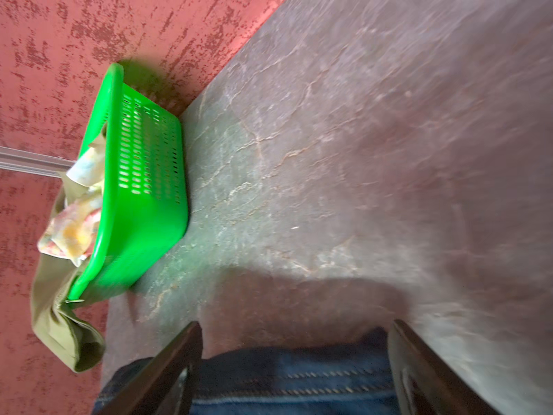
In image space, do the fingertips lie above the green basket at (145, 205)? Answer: no
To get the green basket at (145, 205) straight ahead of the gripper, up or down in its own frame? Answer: down
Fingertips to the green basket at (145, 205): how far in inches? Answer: approx. 9.2 in
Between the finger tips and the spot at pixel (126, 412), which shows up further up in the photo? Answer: the finger tips
